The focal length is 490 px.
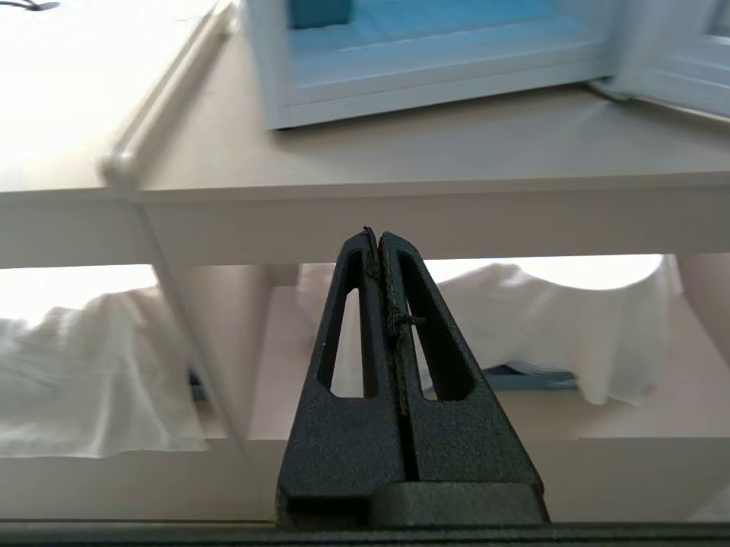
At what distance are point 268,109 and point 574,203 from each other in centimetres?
28.9

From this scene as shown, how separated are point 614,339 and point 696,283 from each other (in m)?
0.378

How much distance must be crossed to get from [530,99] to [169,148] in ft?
1.223

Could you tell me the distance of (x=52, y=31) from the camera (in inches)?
29.86

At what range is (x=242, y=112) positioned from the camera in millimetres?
525

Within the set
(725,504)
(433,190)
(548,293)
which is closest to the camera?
(433,190)

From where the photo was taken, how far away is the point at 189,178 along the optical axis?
0.442 m

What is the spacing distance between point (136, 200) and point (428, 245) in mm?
276

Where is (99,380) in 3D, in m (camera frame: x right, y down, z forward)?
(-0.425, 0.171, 0.762)

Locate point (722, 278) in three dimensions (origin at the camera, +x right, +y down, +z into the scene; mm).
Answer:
(621, 9, 889)

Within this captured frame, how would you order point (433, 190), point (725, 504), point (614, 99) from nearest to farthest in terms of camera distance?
point (433, 190) < point (614, 99) < point (725, 504)

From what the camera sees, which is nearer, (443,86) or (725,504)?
(443,86)

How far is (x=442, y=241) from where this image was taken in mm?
482

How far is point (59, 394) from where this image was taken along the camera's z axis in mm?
782

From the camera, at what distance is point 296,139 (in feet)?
1.581

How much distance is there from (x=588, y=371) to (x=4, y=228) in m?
0.764

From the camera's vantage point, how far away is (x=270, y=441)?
797mm

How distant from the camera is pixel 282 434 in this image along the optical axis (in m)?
0.799

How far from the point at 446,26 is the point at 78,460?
0.885 meters

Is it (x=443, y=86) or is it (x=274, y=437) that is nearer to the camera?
(x=443, y=86)

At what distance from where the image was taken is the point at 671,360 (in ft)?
2.942

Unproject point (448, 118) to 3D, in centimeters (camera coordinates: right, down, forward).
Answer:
(8.3, -15.6, 50.0)

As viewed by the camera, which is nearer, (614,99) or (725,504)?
(614,99)
